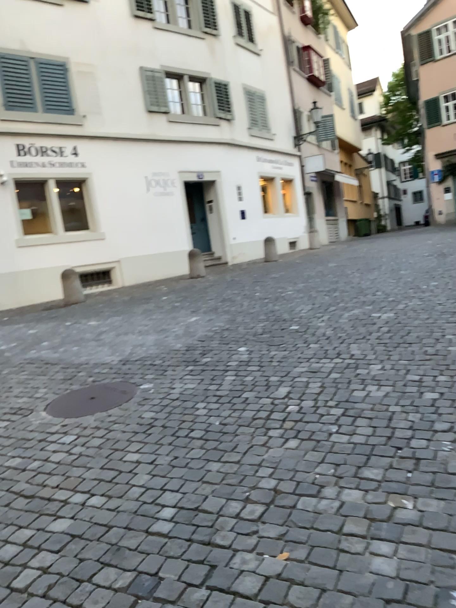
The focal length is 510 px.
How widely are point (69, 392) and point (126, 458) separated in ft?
5.29

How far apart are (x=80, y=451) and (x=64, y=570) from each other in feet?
3.72

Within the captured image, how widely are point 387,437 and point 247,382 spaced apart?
1445 mm

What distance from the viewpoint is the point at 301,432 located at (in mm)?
3000

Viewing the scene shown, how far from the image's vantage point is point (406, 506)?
2148 mm

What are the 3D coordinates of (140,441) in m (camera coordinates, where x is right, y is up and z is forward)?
(-0.55, -0.91, 3.20)

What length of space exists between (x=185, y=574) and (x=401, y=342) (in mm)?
2968

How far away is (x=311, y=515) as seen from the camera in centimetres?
219

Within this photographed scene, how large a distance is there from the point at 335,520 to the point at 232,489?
56cm

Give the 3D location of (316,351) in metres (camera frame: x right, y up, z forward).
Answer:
(0.78, -0.48, 4.49)

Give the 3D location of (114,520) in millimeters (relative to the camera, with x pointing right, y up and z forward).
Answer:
(-531, -1048, 2396)

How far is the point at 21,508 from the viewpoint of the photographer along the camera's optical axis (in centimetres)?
264

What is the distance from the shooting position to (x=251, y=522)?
7.24ft

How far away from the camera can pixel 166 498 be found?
8.22ft

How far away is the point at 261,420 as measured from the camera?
10.7ft

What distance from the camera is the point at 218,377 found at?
4.24m

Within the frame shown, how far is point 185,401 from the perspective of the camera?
3811 millimetres
